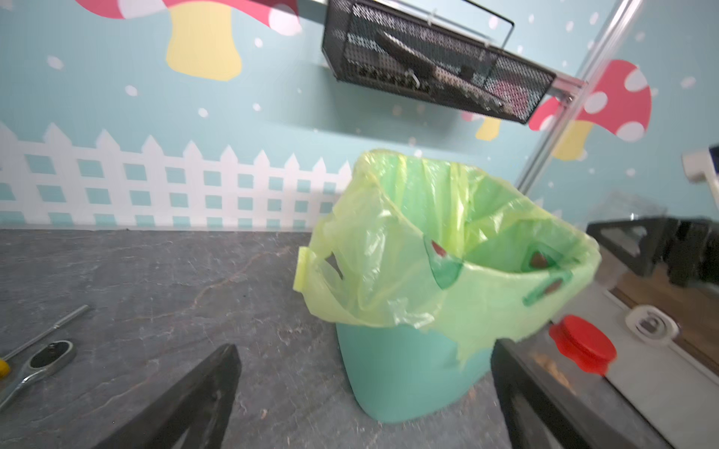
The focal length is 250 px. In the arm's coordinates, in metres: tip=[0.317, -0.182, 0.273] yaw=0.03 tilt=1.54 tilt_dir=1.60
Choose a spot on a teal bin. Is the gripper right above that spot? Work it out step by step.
Teal bin: pixel (408, 378)
Where the gripper would land: below the image
Error right in the image ≈ 0.079 m
Error up in the image ≈ 0.082 m
Image right, in the arm's axes = (cos(yaw), sin(yaw)) = (cos(0.03), sin(0.03)) = (1.000, 0.030)
Image up, in the arm's axes = (-sin(yaw), cos(yaw)) = (-0.030, 1.000)
Move = error right × image right + error up × image up = 0.079 × (1.000, 0.030) + 0.082 × (-0.030, 1.000) = (0.077, 0.084) m
Target = tip + move = (0.317, -0.182) + (0.077, 0.084) = (0.394, -0.098) m
Length of the move = √(0.077² + 0.084²) = 0.114 m
Lined up (within 0.02 m)? 0.114 ≥ 0.02, so no
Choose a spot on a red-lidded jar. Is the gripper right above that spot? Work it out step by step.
Red-lidded jar: pixel (573, 351)
Where the gripper would land: below the image
Error right in the image ≈ 0.327 m
Error up in the image ≈ 0.154 m
Image right, in the arm's axes = (cos(yaw), sin(yaw)) = (cos(0.03), sin(0.03)) = (1.000, 0.030)
Image up, in the arm's axes = (-sin(yaw), cos(yaw)) = (-0.030, 1.000)
Move = error right × image right + error up × image up = 0.327 × (1.000, 0.030) + 0.154 × (-0.030, 1.000) = (0.322, 0.164) m
Target = tip + move = (0.317, -0.182) + (0.322, 0.164) = (0.639, -0.018) m
Length of the move = √(0.322² + 0.164²) = 0.361 m
Lined up (within 0.02 m)? 0.361 ≥ 0.02, so no
